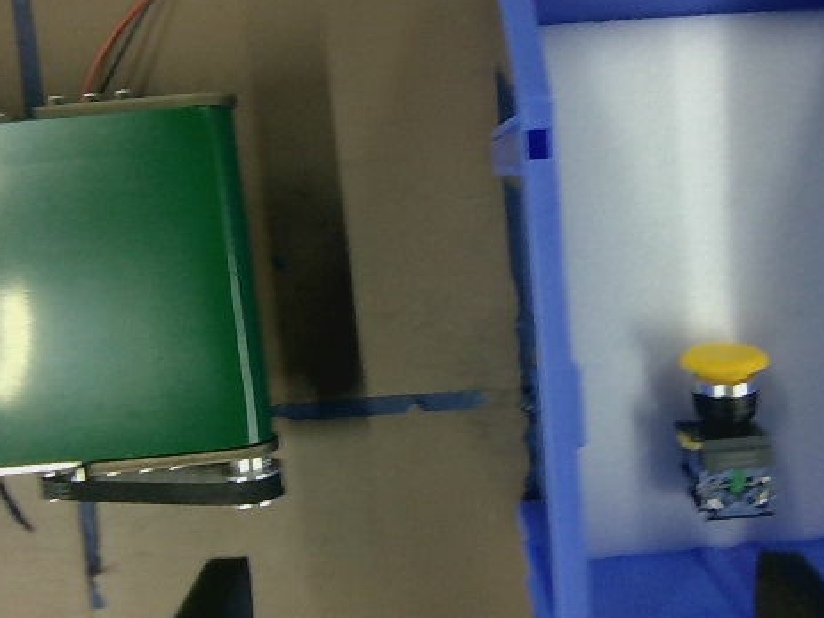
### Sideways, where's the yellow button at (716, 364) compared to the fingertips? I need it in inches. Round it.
From here, 5 in to the right.

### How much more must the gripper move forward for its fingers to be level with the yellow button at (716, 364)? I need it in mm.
230 mm along the approach axis.

